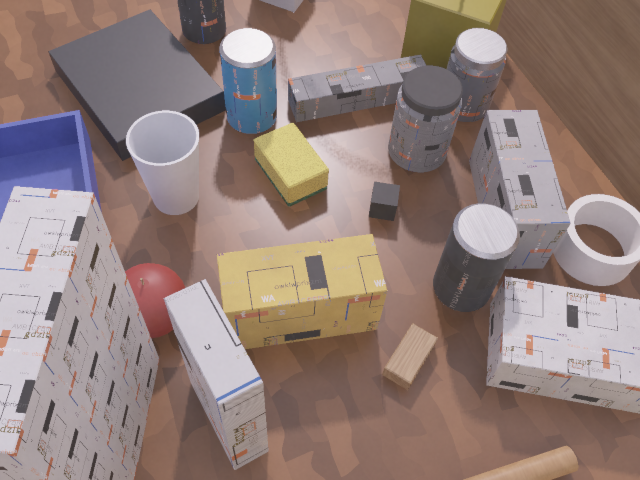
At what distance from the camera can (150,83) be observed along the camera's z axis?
0.883m

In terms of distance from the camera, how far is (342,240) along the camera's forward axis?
701 mm

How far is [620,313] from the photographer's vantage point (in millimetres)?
699

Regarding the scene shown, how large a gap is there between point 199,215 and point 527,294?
0.383 m

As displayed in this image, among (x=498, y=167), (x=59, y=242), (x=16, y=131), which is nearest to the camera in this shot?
(x=59, y=242)

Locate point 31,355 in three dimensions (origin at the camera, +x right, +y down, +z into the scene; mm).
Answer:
(-171, 68, 407)

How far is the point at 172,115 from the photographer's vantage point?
764 millimetres

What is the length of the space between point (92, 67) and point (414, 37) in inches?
16.89

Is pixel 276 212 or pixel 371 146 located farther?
pixel 371 146

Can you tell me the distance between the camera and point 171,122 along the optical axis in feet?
2.533

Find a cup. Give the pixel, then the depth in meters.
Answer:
(167, 146), 0.800 meters

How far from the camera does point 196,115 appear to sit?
882mm

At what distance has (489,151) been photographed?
79.6 cm

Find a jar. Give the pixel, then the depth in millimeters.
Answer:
(425, 118), 783 millimeters

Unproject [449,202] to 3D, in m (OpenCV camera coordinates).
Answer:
(0.159, -0.046, 0.845)

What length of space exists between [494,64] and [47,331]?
0.621 metres

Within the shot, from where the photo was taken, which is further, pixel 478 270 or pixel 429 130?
pixel 429 130

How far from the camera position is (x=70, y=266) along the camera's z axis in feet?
1.448

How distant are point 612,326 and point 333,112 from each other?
0.434 m
